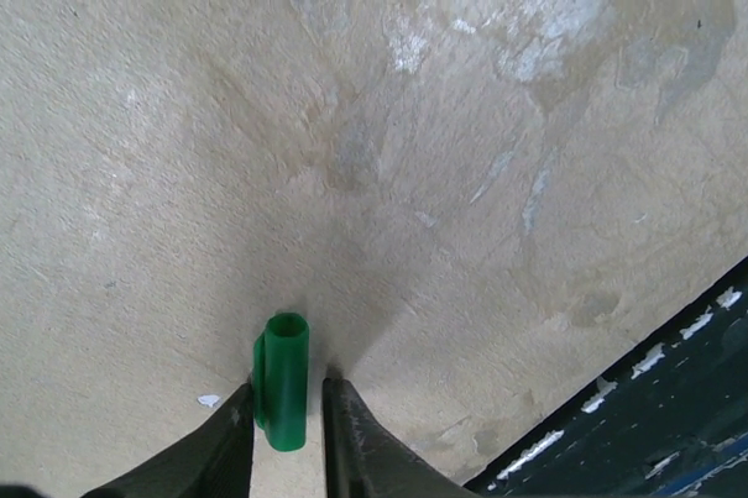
**Question:** teleop here, will the green marker at (x=281, y=346) fit between the pads at 3 centimetres open? Write 1 for yes and 0 for no.
**Answer:** 1

